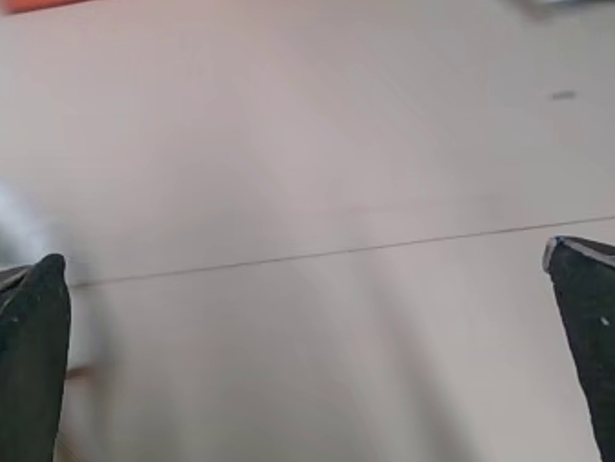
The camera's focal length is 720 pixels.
- What's the distance to pixel [333, 285] from the camera position? I need it in m. Tell me briefly.
- Estimated at 0.231 metres.
- Which has more distance from the camera: pixel [340, 450] or pixel [214, 141]? Tell me briefly.
- The farther one is pixel [214, 141].
- How far is pixel [333, 285] to pixel [214, 141]? I need it in m. Tell me briefly.
- They're about 0.087 metres apart.
